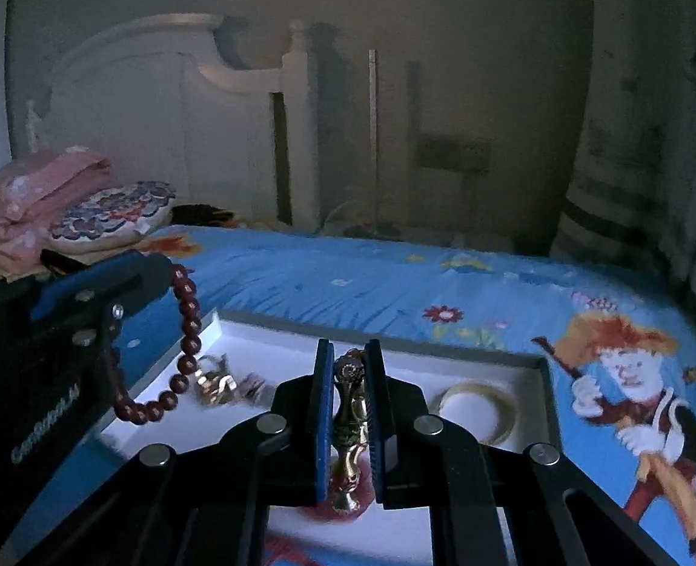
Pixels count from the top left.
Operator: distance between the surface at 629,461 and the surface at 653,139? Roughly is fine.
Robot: 555 millimetres.
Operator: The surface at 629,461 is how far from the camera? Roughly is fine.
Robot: 195 millimetres.
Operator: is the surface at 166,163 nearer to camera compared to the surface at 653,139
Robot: No.
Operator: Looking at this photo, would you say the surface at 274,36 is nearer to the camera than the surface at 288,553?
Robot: No.
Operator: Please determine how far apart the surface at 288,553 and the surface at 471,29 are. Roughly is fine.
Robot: 996 millimetres.
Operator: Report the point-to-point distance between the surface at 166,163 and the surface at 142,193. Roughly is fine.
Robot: 294 millimetres.
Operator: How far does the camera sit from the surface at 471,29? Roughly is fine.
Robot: 717 millimetres.
